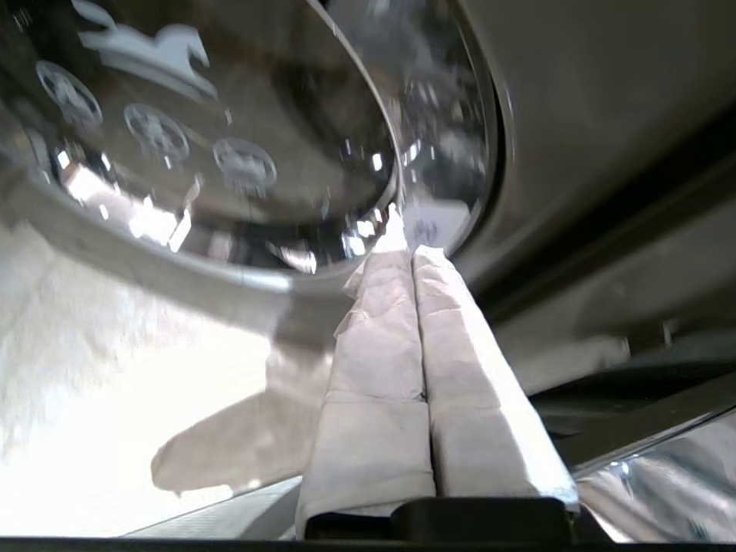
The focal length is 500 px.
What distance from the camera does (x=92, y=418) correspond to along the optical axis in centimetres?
84.3

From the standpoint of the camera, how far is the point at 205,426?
0.871m

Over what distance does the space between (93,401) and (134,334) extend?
0.129 m

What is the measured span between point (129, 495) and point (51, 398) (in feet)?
0.699

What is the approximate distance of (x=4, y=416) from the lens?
32.31 inches

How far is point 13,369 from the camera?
0.843 meters

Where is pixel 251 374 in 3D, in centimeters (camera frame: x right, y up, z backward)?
(-21.3, -17.9, -90.8)

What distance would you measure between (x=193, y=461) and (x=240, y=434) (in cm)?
8.9

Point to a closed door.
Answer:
[179,154]

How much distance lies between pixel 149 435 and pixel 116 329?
0.197 meters

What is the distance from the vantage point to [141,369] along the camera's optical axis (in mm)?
879

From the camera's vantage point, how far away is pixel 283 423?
895 millimetres

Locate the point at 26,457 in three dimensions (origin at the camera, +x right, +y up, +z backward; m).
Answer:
(-0.564, -0.299, -0.810)

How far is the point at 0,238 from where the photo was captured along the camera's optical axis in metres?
0.900

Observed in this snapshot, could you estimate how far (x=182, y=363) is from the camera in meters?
0.894
